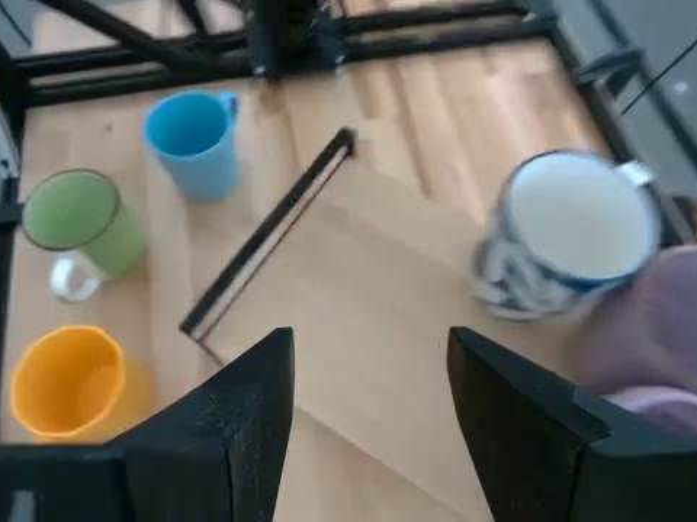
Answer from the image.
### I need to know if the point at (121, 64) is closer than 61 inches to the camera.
yes

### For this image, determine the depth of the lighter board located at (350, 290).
14.0 inches

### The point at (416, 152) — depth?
23.3 inches

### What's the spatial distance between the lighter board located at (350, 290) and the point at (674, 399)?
8.1 inches

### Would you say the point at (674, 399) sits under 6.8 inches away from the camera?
no

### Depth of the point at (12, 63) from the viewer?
22.1 inches

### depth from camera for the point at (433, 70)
25.8 inches

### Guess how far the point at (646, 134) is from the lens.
69.3 inches

